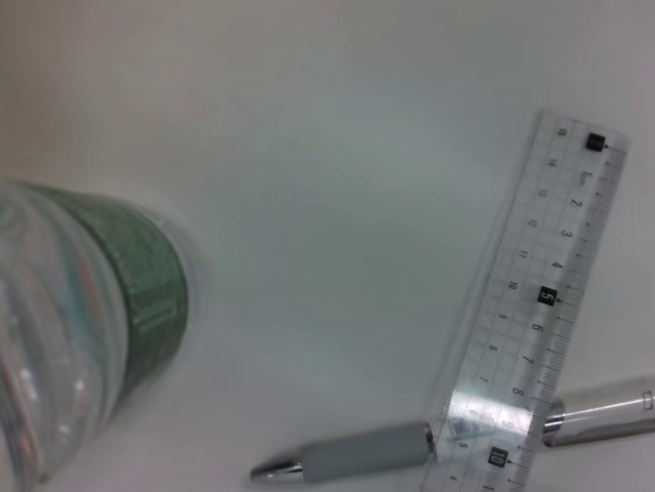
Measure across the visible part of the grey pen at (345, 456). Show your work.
Real span ≈ 5.8 cm
Edge pixels: (249, 475), (433, 440)
Span in pixels = √((433 − 249)² + (475 − 440)²) = 187 px
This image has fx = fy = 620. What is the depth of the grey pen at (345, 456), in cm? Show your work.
Depth = focal length × real span ÷ span in pixels = 620 × 5.8 ÷ 187 = 19.2 cm
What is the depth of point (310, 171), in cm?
19.5
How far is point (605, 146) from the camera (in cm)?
19.4
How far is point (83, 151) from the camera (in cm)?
19.6
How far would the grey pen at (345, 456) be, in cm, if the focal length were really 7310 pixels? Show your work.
Depth = focal length × real span ÷ span in pixels = 7310 × 5.8 ÷ 187 = 226.7 cm
